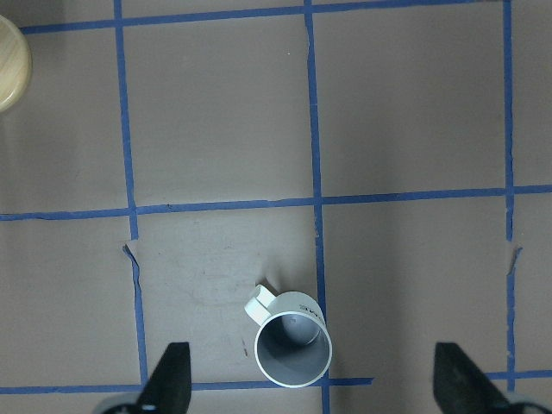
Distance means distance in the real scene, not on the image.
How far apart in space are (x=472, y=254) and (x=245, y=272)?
290mm

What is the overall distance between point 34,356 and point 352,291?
0.435 m

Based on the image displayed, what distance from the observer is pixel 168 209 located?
519 millimetres

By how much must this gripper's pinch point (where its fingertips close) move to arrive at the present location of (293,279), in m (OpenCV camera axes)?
(0.008, 0.035, 0.359)

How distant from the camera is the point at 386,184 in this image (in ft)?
1.660

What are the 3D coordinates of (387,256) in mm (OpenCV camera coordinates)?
(140, 61, 512)

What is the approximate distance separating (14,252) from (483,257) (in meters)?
0.612

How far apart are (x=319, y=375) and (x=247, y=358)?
137 mm

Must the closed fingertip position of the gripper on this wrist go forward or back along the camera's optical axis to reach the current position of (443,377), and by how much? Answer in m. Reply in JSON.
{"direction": "back", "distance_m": 0.023}

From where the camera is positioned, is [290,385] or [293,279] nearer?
[290,385]

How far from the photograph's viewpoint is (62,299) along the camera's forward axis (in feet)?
1.745

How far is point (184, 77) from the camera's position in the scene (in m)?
0.507

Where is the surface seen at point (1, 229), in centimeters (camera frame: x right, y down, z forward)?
(-36.7, 2.8, 52.9)

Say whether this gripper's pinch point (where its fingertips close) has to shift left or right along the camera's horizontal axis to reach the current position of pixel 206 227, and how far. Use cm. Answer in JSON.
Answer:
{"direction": "left", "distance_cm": 10.5}

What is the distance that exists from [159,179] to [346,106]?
25.6 cm

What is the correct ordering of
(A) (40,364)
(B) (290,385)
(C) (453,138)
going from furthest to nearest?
(A) (40,364) > (C) (453,138) > (B) (290,385)

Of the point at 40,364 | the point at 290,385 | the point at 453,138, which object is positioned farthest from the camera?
the point at 40,364

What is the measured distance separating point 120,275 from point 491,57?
1.789 ft

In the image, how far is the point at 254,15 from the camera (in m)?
0.499

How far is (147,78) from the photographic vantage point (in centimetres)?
50.9

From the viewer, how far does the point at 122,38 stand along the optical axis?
507 mm

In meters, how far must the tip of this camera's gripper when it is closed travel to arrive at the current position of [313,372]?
0.306

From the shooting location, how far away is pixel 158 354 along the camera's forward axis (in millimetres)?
532

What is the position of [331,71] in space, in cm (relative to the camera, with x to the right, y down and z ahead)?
(6.7, -17.2, 50.0)

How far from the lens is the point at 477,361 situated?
516 mm

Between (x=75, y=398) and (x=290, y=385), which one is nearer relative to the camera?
(x=290, y=385)
